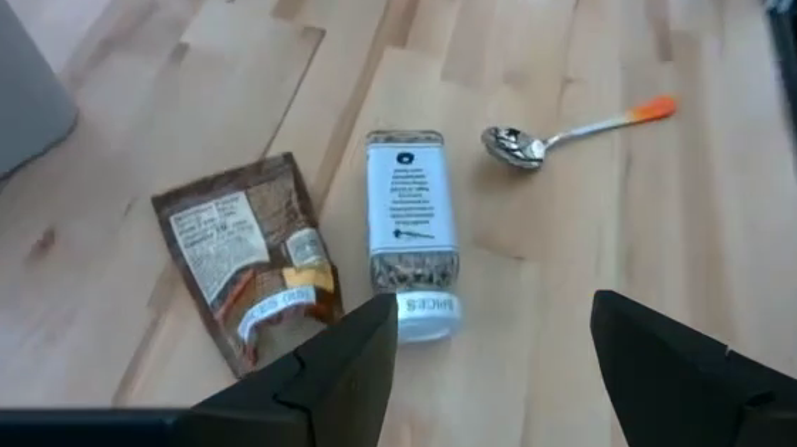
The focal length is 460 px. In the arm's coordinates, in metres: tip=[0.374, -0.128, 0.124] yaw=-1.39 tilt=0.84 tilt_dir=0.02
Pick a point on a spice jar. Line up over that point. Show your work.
Spice jar: at (409, 197)
Where the gripper would land: (430, 392)
Gap right in the picture: about -0.018 m
Gap up in the picture: about 0.087 m
Picture right, in the arm's axes = (cos(yaw), sin(yaw)) = (cos(-1.39), sin(-1.39)) = (0.180, -0.984)
Picture up, in the arm's axes = (-sin(yaw), cos(yaw)) = (0.984, 0.180)
Move = gap right * picture right + gap up * picture up = -0.018 * (0.180, -0.984) + 0.087 * (0.984, 0.180) = (0.082, 0.033) m
New position = tip + move = (0.374, -0.128) + (0.082, 0.033) = (0.456, -0.095) m
Distance to move = sqrt(0.082^2 + 0.033^2) = 0.088 m
Lined up before the move (within 0.02 m)? 0.088 >= 0.02, so no
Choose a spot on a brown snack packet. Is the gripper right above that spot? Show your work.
Brown snack packet: at (235, 217)
Where the gripper would land: (430, 392)
Gap right in the picture: about -0.110 m
Gap up in the picture: about 0.087 m
Picture right, in the arm's axes = (cos(yaw), sin(yaw)) = (cos(-1.39), sin(-1.39)) = (0.180, -0.984)
Picture up, in the arm's axes = (-sin(yaw), cos(yaw)) = (0.984, 0.180)
Move = gap right * picture right + gap up * picture up = -0.110 * (0.180, -0.984) + 0.087 * (0.984, 0.180) = (0.066, 0.124) m
New position = tip + move = (0.374, -0.128) + (0.066, 0.124) = (0.440, -0.004) m
Distance to move = sqrt(0.066^2 + 0.124^2) = 0.140 m
Lined up (within 0.02 m)? 0.140 >= 0.02, so no
